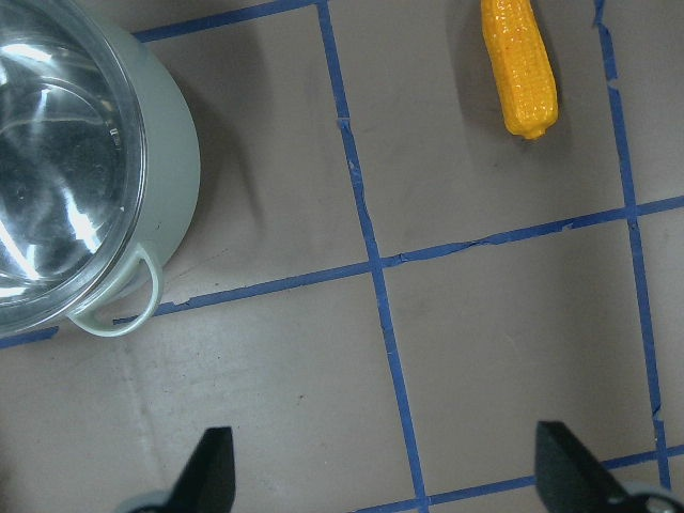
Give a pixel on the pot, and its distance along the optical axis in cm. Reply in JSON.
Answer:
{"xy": [176, 159], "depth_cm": 34.0}

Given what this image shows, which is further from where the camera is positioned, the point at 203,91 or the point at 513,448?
the point at 513,448

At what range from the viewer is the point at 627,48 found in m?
0.429

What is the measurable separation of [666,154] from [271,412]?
0.431 meters

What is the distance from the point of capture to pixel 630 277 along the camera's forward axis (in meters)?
0.454

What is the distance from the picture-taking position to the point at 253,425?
470mm

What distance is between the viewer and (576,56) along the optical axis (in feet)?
1.410

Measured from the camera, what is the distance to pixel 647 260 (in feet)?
1.482

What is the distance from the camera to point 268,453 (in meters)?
0.473

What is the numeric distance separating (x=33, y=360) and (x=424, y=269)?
37.6cm

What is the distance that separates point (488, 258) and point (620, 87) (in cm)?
18.8

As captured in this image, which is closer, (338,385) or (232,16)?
(232,16)

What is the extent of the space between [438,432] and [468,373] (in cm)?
6.4

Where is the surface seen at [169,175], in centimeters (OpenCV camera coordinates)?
(-11.9, -5.1, 32.8)

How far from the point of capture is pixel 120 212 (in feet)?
1.024

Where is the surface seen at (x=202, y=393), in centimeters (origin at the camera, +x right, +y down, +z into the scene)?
(-13.8, 13.3, 46.6)

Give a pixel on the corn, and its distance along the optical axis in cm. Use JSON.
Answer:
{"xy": [517, 66], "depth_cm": 39.4}

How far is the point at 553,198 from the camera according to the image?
0.445 m
